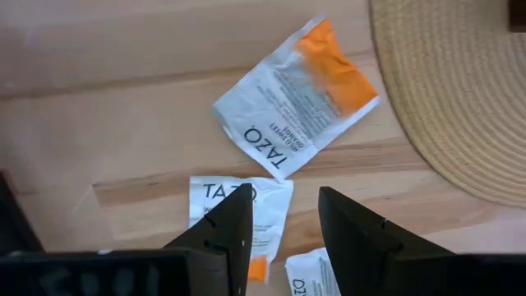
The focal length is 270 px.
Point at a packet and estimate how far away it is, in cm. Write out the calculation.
Pixel: (302, 97)
Edges: (239, 147), (347, 59)
Span in the image = √((347 − 239)² + (147 − 59)²) = 139 px
Actual span ≈ 7.8 cm
Distance from the camera = focal length × actual span / span in the image = 270 × 7.8 / 139 = 15.2 cm
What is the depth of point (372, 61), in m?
0.15
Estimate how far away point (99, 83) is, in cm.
14.0
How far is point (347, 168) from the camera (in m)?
0.18
